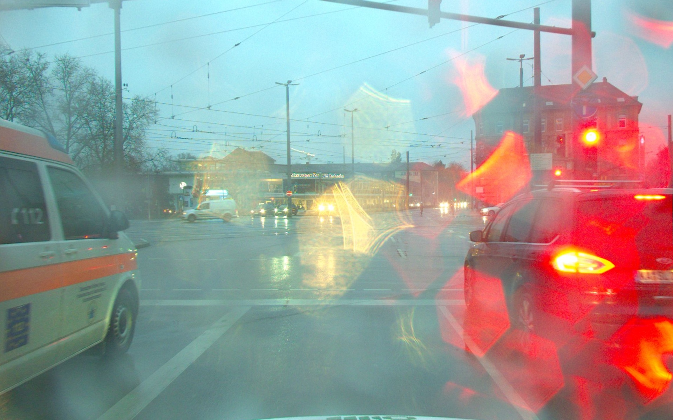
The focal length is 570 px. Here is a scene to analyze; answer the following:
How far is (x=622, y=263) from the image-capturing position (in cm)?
502

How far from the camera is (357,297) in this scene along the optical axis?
9536 millimetres

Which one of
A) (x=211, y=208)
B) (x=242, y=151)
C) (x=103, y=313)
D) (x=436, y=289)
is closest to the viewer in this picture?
(x=103, y=313)

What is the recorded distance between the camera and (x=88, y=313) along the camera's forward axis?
15.7 ft

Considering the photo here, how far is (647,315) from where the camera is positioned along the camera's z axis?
16.2 feet

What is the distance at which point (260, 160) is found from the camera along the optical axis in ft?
197

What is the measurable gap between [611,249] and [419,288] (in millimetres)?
5987

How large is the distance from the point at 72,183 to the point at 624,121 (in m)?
11.9

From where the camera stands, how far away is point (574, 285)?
509 cm

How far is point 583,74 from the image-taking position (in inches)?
510

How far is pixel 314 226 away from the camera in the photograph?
199 feet

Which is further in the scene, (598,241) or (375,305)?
(375,305)

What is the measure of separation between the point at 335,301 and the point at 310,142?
5211 cm

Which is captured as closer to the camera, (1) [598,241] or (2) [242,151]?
(1) [598,241]

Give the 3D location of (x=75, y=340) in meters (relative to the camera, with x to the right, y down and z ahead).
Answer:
(-2.15, 1.03, 4.57)

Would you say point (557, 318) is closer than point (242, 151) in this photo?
Yes

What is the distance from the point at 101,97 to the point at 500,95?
918 cm

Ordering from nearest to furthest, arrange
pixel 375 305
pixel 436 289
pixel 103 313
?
pixel 103 313, pixel 375 305, pixel 436 289

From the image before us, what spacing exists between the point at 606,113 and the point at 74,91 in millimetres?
11892

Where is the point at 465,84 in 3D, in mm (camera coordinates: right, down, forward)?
(2960, -2784, 13561)

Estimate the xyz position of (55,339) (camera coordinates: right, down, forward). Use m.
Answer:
(-2.19, 0.97, 4.33)

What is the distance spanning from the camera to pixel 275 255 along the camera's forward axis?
60.2m

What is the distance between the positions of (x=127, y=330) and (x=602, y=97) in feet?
37.3
